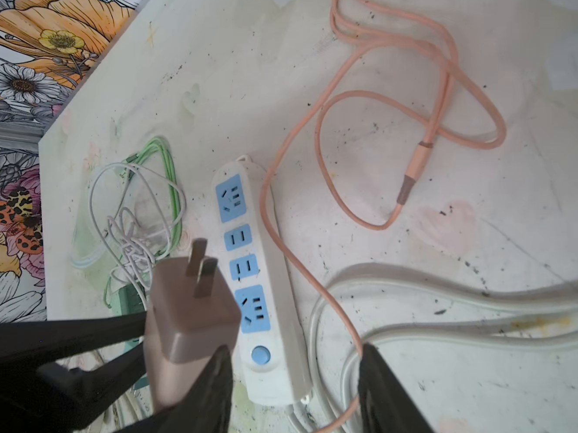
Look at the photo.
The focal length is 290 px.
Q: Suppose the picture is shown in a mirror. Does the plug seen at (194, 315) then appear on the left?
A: No
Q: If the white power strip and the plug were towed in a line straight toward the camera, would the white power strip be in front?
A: No
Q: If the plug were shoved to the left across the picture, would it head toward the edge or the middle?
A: The edge
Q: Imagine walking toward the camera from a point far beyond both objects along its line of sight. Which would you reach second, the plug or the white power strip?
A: The plug
